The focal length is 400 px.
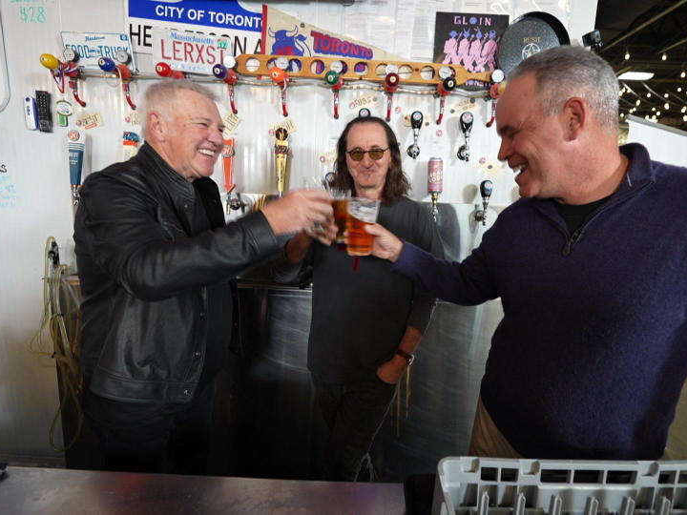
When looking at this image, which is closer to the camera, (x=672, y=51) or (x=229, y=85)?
(x=229, y=85)

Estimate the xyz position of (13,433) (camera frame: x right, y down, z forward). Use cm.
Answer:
(-232, 125, 307)

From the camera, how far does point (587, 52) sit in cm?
108

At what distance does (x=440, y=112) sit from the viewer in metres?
2.56

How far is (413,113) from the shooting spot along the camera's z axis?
2530mm

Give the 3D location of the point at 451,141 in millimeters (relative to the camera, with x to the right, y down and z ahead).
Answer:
(731, -775, 2653)

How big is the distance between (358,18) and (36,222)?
8.20 ft

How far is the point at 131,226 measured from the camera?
125 centimetres

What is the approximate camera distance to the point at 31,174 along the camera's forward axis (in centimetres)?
282

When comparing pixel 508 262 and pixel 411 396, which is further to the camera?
pixel 411 396

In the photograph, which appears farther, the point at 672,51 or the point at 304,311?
the point at 672,51

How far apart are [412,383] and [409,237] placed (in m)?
1.09

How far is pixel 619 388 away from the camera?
3.22 ft

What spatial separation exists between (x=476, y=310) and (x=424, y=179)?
0.93 m

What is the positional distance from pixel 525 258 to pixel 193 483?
1.06 metres

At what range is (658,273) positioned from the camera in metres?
0.94

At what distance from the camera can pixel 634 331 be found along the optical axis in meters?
0.96

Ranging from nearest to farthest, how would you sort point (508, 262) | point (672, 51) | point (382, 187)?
point (508, 262) → point (382, 187) → point (672, 51)

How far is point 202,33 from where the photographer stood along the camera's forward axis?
2.62 metres

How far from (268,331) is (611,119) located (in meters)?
2.10

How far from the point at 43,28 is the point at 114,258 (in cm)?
234

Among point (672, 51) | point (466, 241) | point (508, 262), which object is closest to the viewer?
point (508, 262)

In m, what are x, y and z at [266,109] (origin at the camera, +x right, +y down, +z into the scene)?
(-0.49, -0.97, 2.69)
